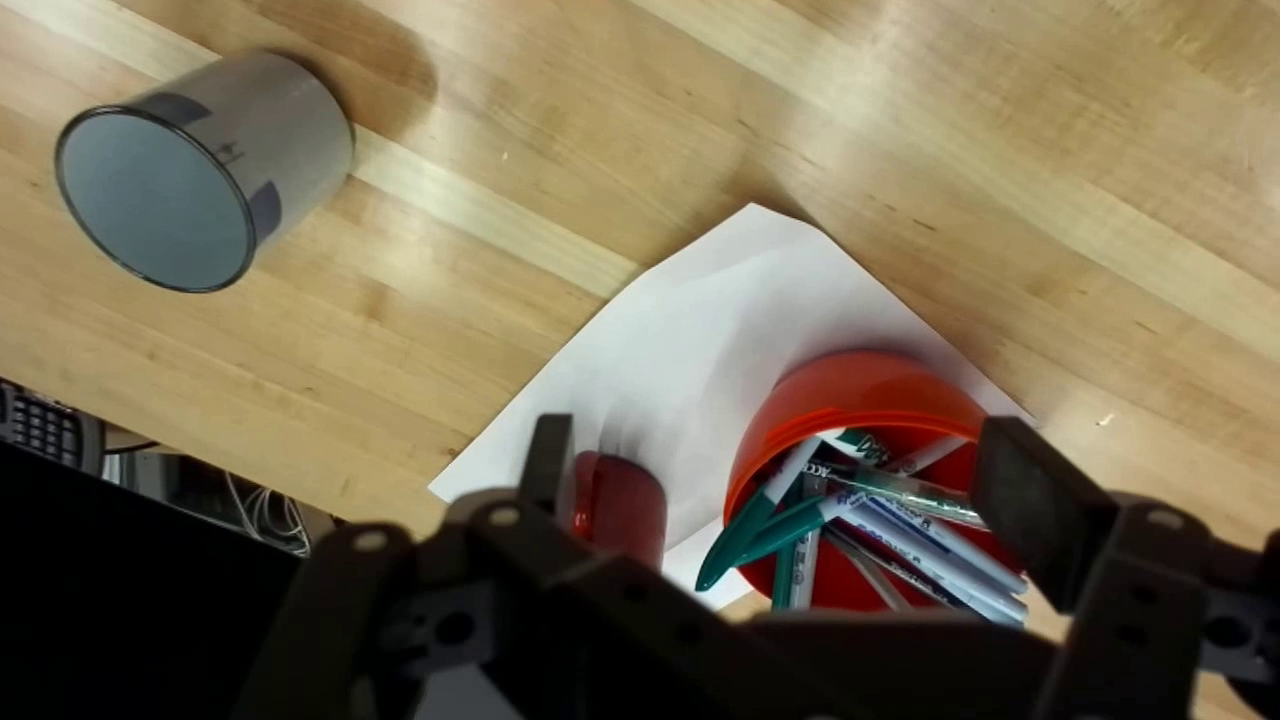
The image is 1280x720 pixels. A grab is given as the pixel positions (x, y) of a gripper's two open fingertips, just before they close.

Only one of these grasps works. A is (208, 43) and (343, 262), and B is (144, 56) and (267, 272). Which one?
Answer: B

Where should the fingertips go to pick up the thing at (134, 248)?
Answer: [[109, 69], [285, 267]]

